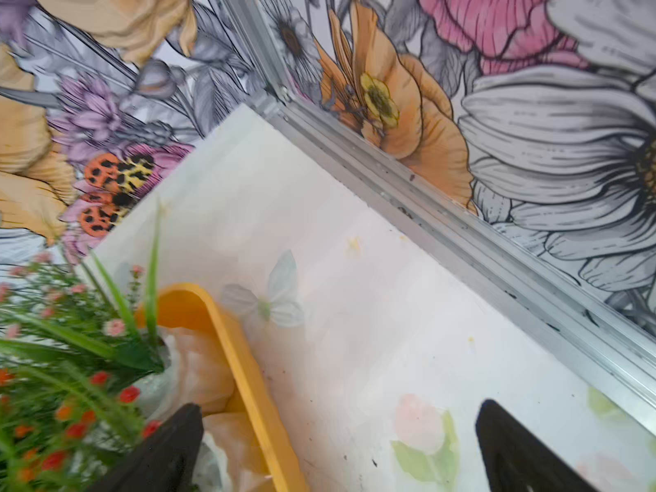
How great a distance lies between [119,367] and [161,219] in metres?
0.26

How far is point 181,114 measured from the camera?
456 mm

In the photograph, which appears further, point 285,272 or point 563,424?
point 285,272

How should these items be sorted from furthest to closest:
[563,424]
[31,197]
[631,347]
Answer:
[31,197] → [631,347] → [563,424]

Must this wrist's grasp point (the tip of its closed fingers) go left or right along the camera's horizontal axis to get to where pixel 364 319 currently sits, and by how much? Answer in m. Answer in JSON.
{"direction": "right", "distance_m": 0.035}

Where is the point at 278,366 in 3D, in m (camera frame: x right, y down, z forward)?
(-0.052, 0.120, 0.291)

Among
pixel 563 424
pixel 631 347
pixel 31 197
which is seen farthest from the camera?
pixel 31 197

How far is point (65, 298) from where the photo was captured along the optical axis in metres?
0.22

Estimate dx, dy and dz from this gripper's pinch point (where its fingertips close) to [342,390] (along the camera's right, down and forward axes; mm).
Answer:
(11, 78, 170)

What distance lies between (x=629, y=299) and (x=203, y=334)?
15.68 inches

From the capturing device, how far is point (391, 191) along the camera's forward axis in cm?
35.4

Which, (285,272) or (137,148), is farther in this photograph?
(137,148)

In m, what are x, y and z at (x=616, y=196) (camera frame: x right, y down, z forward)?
(0.201, -0.032, 0.187)

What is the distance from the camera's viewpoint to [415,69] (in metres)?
0.25

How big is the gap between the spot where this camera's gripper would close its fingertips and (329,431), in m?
0.19

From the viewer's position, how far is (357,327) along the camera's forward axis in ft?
0.92

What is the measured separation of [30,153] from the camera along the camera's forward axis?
1.210ft

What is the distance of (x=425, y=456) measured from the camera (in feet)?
0.74

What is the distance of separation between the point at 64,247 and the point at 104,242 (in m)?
0.06

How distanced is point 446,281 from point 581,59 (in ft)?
0.58

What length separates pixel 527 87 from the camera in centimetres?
18.6

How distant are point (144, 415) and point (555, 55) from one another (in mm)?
370

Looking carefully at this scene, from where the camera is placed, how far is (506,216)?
291mm

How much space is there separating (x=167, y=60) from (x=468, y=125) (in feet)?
1.35

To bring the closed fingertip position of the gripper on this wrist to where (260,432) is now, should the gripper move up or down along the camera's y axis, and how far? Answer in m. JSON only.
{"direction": "down", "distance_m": 0.076}

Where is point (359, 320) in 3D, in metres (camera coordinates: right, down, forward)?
(0.033, 0.073, 0.284)

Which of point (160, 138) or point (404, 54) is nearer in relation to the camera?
point (404, 54)
